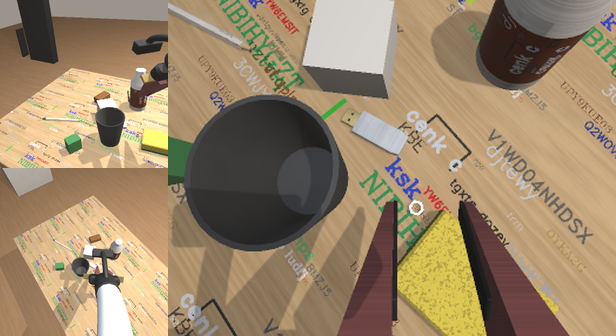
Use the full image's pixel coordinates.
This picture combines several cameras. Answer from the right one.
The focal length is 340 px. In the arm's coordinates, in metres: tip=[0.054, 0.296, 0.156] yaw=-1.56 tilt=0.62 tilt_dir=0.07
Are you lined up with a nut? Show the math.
Nut: pixel (420, 205)
Spot straight below the gripper: (420, 206)
Gap right in the picture ≈ 0.000 m
Gap up in the picture ≈ 0.001 m
Picture right, in the arm's axes = (cos(yaw), sin(yaw)) = (cos(-1.56), sin(-1.56)) = (0.011, -1.000)
Picture up, in the arm's axes = (-sin(yaw), cos(yaw)) = (1.000, 0.011)
Move = gap right × picture right + gap up × picture up = 0.000 × (0.011, -1.000) + 0.001 × (1.000, 0.011) = (0.001, 0.000) m
Target = tip + move = (0.054, 0.296) + (0.001, 0.000) = (0.055, 0.296) m
Length of the move = √(0.001² + 0.000²) = 0.001 m
Lined up (within 0.02 m)? 0.001 < 0.02, so yes
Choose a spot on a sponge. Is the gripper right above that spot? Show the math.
Sponge: pixel (448, 289)
Spot straight below the gripper: (420, 206)
Gap right in the picture ≈ 0.016 m
Gap up in the picture ≈ -0.051 m
Picture right, in the arm's axes = (cos(yaw), sin(yaw)) = (cos(-1.56), sin(-1.56)) = (0.011, -1.000)
Picture up, in the arm's axes = (-sin(yaw), cos(yaw)) = (1.000, 0.011)
Move = gap right × picture right + gap up × picture up = 0.016 × (0.011, -1.000) + (-0.051) × (1.000, 0.011) = (-0.051, -0.017) m
Target = tip + move = (0.054, 0.296) + (-0.051, -0.017) = (0.003, 0.279) m
Length of the move = √((-0.051)² + (-0.017)²) = 0.054 m
Lined up (within 0.02 m)? 0.054 ≥ 0.02, so no
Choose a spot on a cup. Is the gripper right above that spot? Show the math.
Cup: pixel (263, 173)
Spot straight below the gripper: (420, 206)
Gap right in the picture ≈ -0.110 m
Gap up in the picture ≈ 0.022 m
Picture right, in the arm's axes = (cos(yaw), sin(yaw)) = (cos(-1.56), sin(-1.56)) = (0.011, -1.000)
Picture up, in the arm's axes = (-sin(yaw), cos(yaw)) = (1.000, 0.011)
Move = gap right × picture right + gap up × picture up = -0.110 × (0.011, -1.000) + 0.022 × (1.000, 0.011) = (0.021, 0.110) m
Target = tip + move = (0.054, 0.296) + (0.021, 0.110) = (0.075, 0.406) m
Length of the move = √(0.021² + 0.110²) = 0.112 m
Lined up (within 0.02 m)? 0.112 ≥ 0.02, so no
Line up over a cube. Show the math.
Cube: pixel (351, 45)
Spot straight below the gripper: (420, 206)
Gap right in the picture ≈ -0.045 m
Gap up in the picture ≈ 0.104 m
Picture right, in the arm's axes = (cos(yaw), sin(yaw)) = (cos(-1.56), sin(-1.56)) = (0.011, -1.000)
Picture up, in the arm's axes = (-sin(yaw), cos(yaw)) = (1.000, 0.011)
Move = gap right × picture right + gap up × picture up = -0.045 × (0.011, -1.000) + 0.104 × (1.000, 0.011) = (0.104, 0.046) m
Target = tip + move = (0.054, 0.296) + (0.104, 0.046) = (0.158, 0.342) m
Length of the move = √(0.104² + 0.046²) = 0.114 m
Lined up before moving (within 0.02 m)? 0.114 ≥ 0.02, so no
